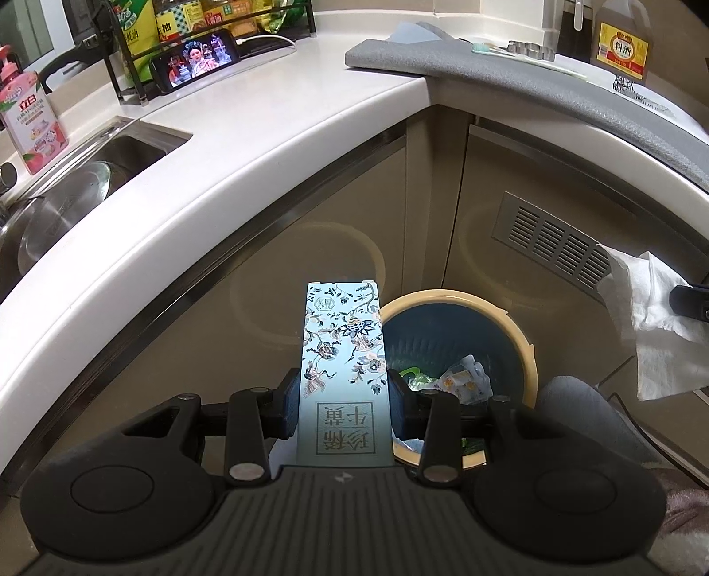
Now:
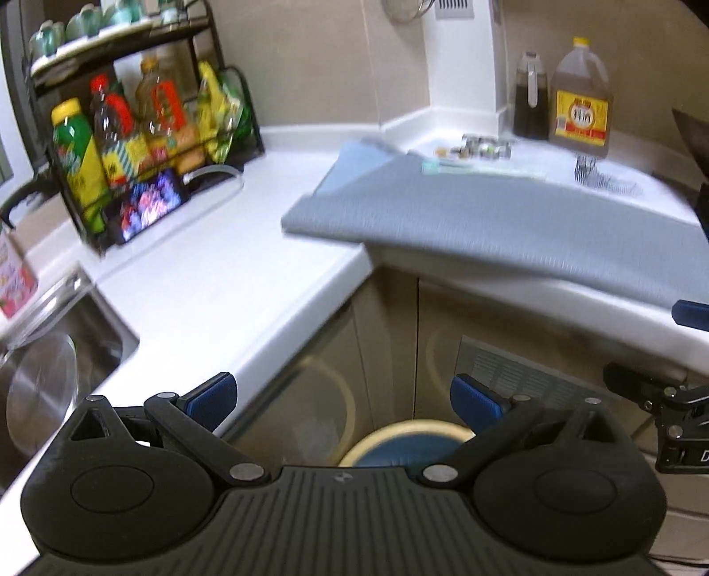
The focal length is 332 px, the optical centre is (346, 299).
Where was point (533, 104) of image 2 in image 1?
[578, 29]
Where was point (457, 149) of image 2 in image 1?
[504, 47]
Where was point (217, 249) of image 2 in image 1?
[276, 79]
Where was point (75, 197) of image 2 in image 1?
[127, 48]
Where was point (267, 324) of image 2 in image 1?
[336, 110]
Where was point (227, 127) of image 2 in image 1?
[282, 5]
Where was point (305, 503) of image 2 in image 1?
on the gripper
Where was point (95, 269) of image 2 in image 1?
[136, 113]
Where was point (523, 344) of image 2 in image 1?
[564, 201]
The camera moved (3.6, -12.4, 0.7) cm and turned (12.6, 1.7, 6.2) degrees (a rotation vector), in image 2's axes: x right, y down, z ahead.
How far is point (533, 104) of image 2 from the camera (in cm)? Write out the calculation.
In image 1: (578, 29)
Lens distortion: too large to triangulate
Depth ~ 51.0 cm
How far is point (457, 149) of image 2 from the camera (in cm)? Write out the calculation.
In image 1: (504, 47)
Lens distortion: too large to triangulate
Depth ~ 52.3 cm
